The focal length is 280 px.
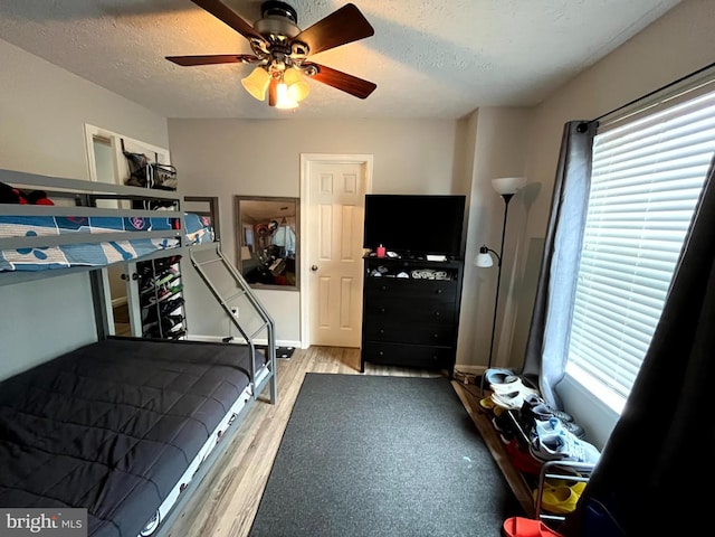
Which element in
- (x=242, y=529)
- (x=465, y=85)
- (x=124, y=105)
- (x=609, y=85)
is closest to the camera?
(x=242, y=529)

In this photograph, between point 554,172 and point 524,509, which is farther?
point 554,172

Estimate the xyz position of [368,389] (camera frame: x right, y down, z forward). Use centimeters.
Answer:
(9, 105, 245)

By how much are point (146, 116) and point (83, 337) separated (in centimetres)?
200

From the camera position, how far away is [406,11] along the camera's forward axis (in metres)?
1.31

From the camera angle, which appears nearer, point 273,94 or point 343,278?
point 273,94

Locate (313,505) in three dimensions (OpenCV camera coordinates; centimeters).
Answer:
(-22, 120, 143)

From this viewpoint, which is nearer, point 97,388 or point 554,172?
point 97,388

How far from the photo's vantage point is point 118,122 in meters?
2.35

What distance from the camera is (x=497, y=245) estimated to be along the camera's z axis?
101 inches

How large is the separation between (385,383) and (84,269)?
222 cm

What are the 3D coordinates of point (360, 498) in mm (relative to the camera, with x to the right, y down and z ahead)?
(15, 1202, 1478)

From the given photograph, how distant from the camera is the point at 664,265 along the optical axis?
1.25 m

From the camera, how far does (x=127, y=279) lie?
7.62 feet

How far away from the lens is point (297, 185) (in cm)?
288

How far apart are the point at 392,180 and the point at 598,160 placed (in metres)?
1.58

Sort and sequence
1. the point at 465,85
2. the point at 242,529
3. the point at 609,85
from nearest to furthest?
the point at 242,529
the point at 609,85
the point at 465,85

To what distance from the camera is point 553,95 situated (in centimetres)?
210

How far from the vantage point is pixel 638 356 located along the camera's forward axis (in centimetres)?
136

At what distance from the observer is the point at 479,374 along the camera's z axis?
2742 millimetres

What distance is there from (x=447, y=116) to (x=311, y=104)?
1.25m

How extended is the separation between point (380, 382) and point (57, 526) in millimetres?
2078

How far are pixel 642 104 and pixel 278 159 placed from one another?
265cm
